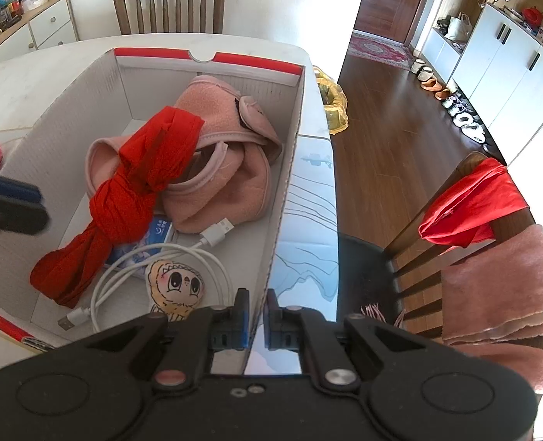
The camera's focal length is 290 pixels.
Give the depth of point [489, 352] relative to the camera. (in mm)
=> 279
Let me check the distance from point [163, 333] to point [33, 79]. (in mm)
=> 626
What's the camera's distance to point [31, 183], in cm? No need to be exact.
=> 18
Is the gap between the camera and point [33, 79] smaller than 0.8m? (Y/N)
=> Y
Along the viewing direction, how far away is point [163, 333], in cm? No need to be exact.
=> 7
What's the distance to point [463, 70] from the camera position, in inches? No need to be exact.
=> 66
